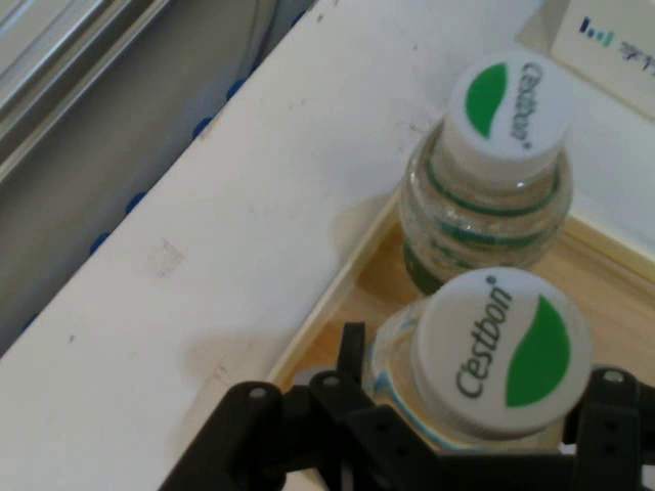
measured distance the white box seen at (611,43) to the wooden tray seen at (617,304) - 13.6 cm
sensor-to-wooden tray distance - 32.7 cm
